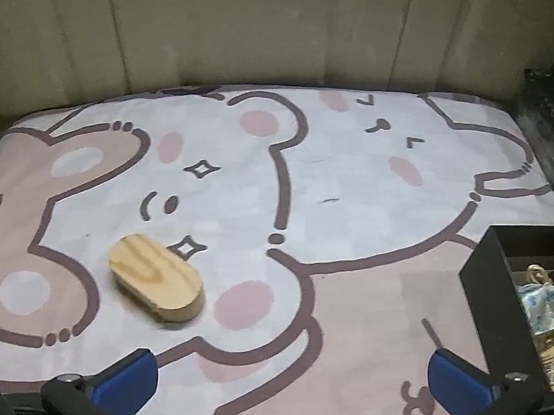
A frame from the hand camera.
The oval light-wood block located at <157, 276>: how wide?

For the oval light-wood block located at <157, 276>, the width is 1.9 inches.

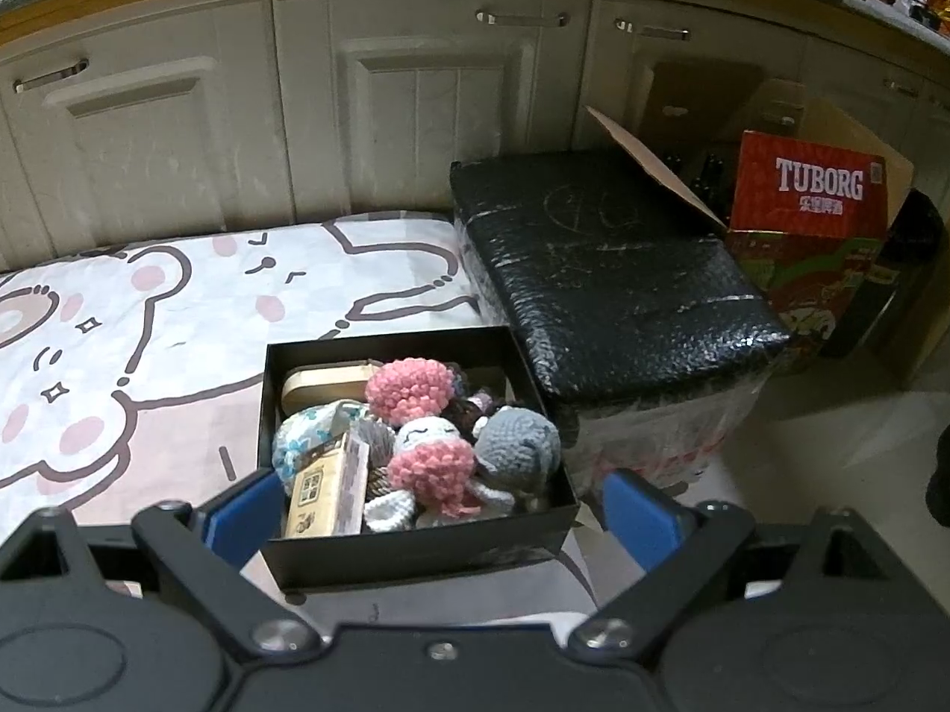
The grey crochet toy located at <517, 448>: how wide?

For the grey crochet toy located at <517, 448>, the width is 2.1 inches.

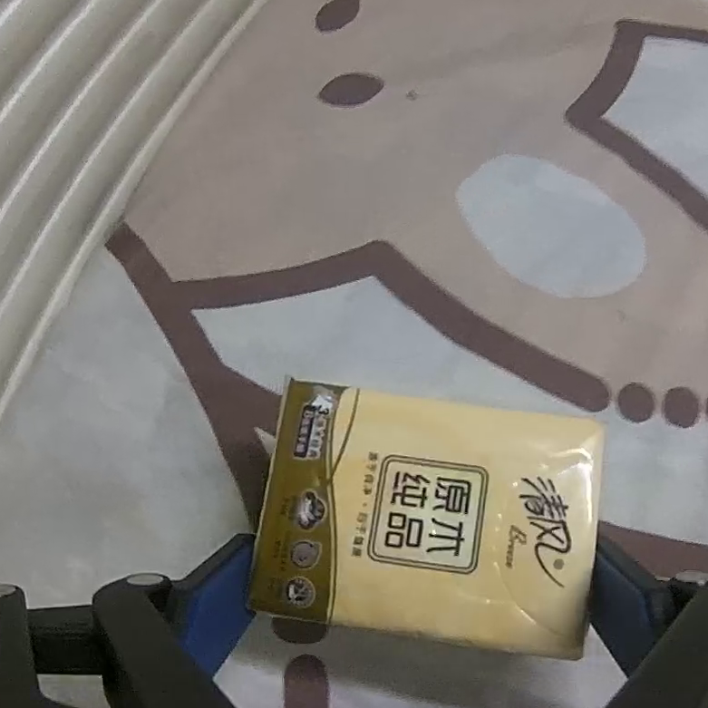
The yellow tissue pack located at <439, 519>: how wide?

For the yellow tissue pack located at <439, 519>, the width is 1.9 inches.

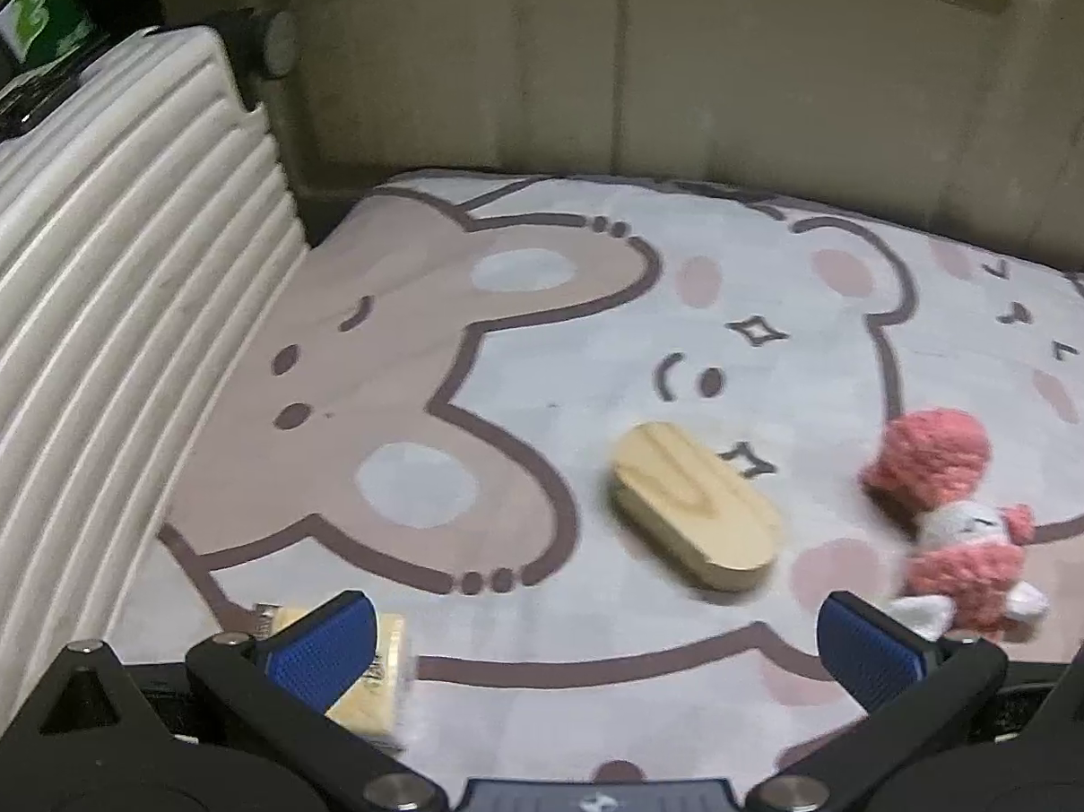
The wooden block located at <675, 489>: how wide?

For the wooden block located at <675, 489>, the width is 1.9 inches.

